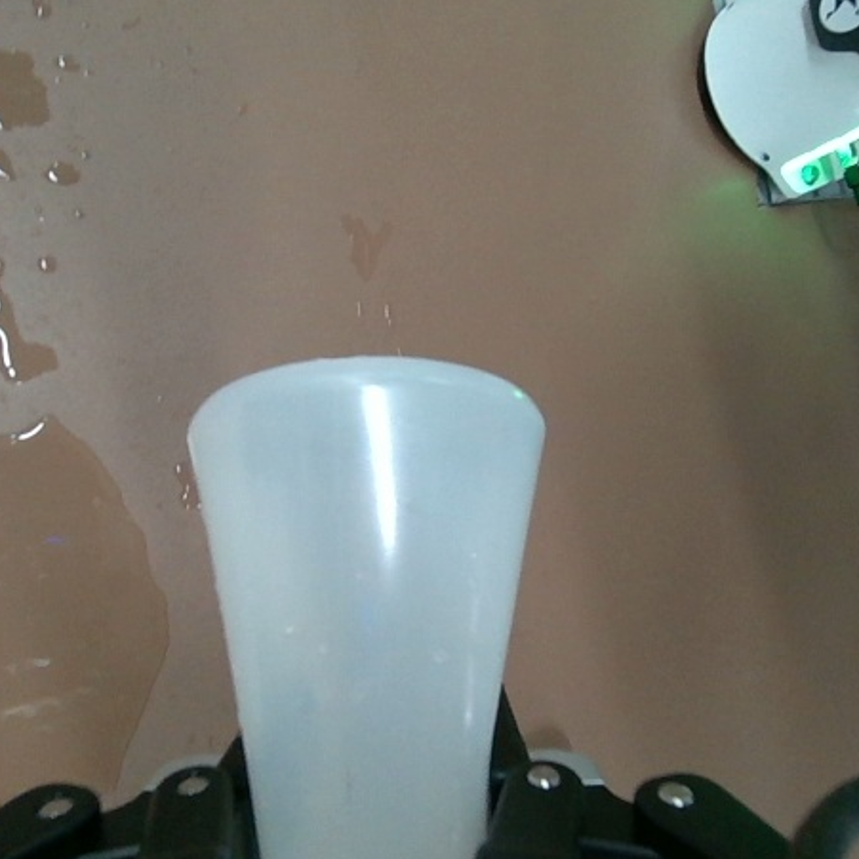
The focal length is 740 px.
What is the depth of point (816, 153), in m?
0.563
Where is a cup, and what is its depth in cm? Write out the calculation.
Location: (368, 480)
Edges: (225, 627), (509, 627)
Apparent span = 509 - 225 = 284 px
Actual span: about 5.1 cm
Distance from the camera = focal length * actual span / apparent span = 740 * 5.1 / 284 = 13.3 cm
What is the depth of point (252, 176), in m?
0.417
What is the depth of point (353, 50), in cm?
45.3
